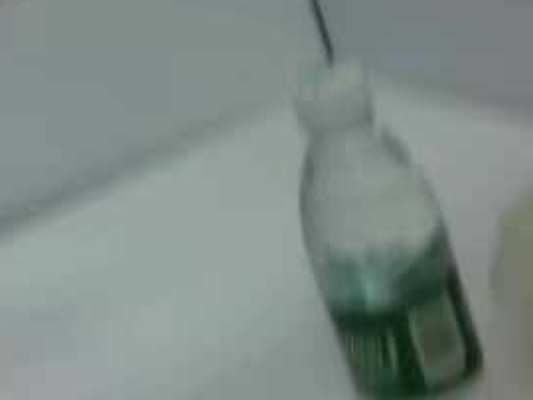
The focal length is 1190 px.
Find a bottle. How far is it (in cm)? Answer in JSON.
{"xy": [376, 235], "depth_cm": 48.4}
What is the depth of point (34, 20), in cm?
92.7
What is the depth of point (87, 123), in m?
0.96
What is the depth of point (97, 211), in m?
0.93
